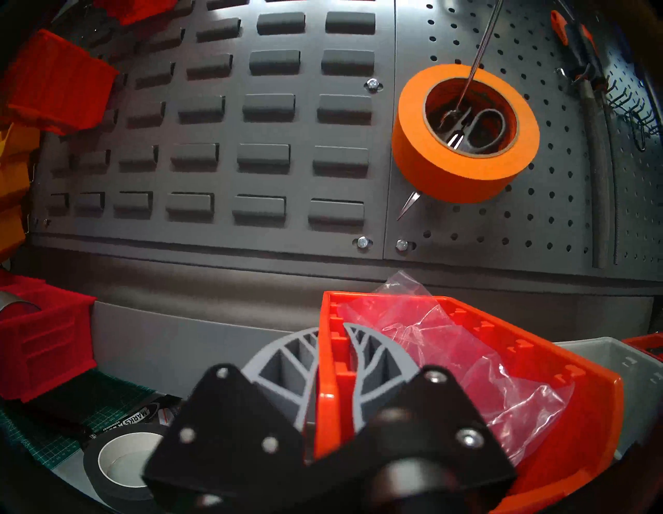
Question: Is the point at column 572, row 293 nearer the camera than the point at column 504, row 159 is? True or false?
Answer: False.

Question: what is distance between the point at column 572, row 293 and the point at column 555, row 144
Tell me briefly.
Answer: I get 0.165 meters.

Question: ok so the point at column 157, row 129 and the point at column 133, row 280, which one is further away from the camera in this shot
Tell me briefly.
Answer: The point at column 133, row 280 is the more distant one.

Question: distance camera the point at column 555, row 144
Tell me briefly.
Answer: It's 0.220 meters away.

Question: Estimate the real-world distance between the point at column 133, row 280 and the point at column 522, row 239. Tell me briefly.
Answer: It comes to 0.493 meters.

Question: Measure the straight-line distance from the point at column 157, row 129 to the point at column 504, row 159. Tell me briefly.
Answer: Around 0.328 meters.

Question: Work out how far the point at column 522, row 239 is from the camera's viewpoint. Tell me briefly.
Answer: Approximately 0.228 meters.

